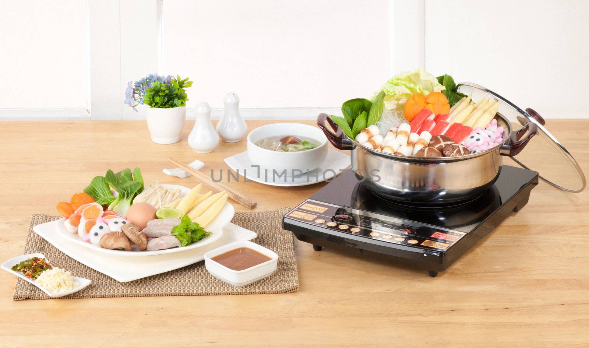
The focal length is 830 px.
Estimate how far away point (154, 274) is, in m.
1.249
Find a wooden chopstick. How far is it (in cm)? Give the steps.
Pixel: (217, 185)
Edges: (168, 158), (255, 207)
Apparent span = √((255 - 168)² + (207 - 158)²) = 100 px
Real span ≈ 18.4 cm
Depth = focal length · real span / apparent span = 830 · 18.4 / 100 = 152.7 cm
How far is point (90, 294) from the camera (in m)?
1.214
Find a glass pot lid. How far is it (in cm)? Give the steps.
Pixel: (539, 145)
Edges: (462, 82), (582, 189)
Apparent span = √((582 - 462)² + (189 - 82)²) = 161 px
Real span ≈ 29.2 cm
Depth = focal length · real span / apparent span = 830 · 29.2 / 161 = 150.5 cm
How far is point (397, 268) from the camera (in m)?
1.301
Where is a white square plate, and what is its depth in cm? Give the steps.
Pixel: (138, 263)
Edges: (39, 235), (256, 235)
Apparent span = 256 - 39 = 217 px
Real span ≈ 33.8 cm
Depth = focal length · real span / apparent span = 830 · 33.8 / 217 = 129.3 cm
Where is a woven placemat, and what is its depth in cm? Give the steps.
Pixel: (180, 276)
Edges: (17, 281), (296, 259)
Apparent span = √((296 - 17)² + (281 - 259)²) = 280 px
Real span ≈ 42.5 cm
Depth = focal length · real span / apparent span = 830 · 42.5 / 280 = 126.0 cm
